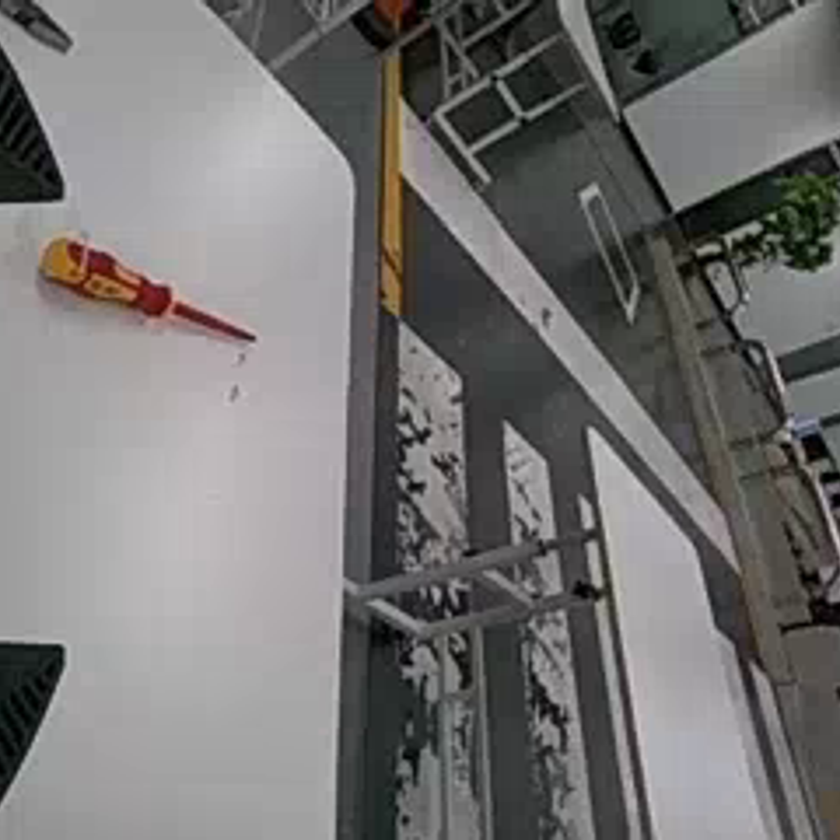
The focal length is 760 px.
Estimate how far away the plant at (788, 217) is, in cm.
759.1
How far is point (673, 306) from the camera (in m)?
7.484
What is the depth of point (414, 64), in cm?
371.9
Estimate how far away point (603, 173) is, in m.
7.154
